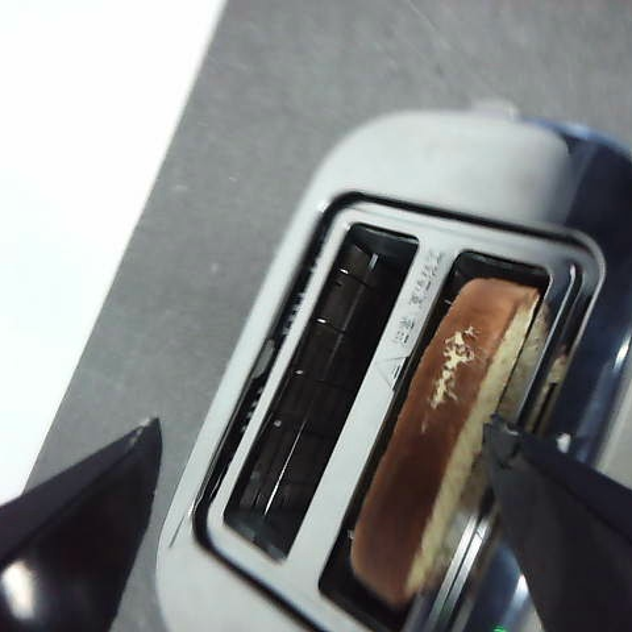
- Which side edge of the image, right or left, would the toaster located at (425, 203) reach first if pushed sideways along the shortest route out?
- Right
- Left or right: which direction should I push the bread located at (464, 369) to widen its gap from the photo's centre line?
- Right
- With a depth crop keeping only points closer than some threshold, which of the bread located at (464, 369) or the toaster located at (425, 203) could be kept while the other is removed?
- The bread
- If a portrait-mode effect kept the foreground crisp and blurred the background, which of the toaster located at (425, 203) or the bread located at (464, 369) would end up sharper?
- The bread
